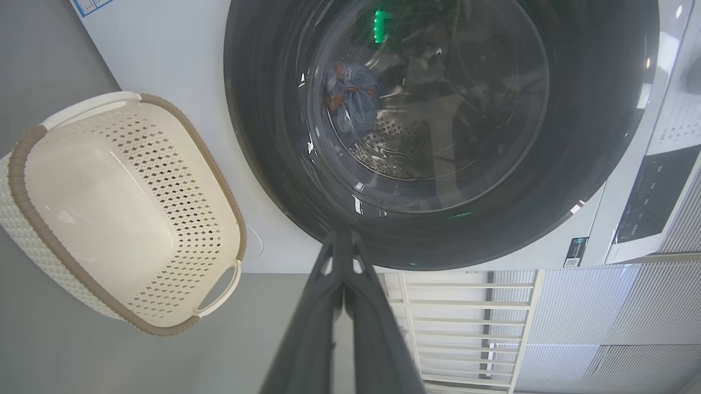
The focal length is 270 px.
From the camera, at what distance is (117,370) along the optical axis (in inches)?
13.64

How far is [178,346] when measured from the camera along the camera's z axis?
44.1cm

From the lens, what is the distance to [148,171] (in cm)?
41.7

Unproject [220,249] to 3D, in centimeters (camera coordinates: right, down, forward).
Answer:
(-22.6, 10.1, 45.8)

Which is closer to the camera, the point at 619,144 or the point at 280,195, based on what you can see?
the point at 619,144

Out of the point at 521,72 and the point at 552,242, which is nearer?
the point at 521,72

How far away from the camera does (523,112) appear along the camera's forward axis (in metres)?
0.304

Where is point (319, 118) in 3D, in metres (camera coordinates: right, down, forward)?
(-0.045, -0.103, 0.373)

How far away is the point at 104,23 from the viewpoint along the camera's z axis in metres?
0.332

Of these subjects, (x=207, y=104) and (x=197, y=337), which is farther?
(x=197, y=337)

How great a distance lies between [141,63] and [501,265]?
626 millimetres

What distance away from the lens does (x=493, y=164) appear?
1.145 feet

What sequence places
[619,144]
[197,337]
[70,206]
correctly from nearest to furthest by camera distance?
[619,144]
[70,206]
[197,337]

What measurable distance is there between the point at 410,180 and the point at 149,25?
0.412 metres

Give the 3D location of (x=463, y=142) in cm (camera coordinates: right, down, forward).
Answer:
(15.2, -6.7, 36.1)

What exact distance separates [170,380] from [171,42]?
51.2 centimetres

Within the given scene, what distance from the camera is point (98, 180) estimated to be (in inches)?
14.62

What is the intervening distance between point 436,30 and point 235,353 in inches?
27.03

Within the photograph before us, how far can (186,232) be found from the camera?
46.9 centimetres

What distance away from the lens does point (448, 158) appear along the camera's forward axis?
0.381 m

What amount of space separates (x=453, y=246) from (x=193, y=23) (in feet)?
1.484

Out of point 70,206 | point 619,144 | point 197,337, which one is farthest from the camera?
point 197,337

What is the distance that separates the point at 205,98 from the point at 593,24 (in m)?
0.447
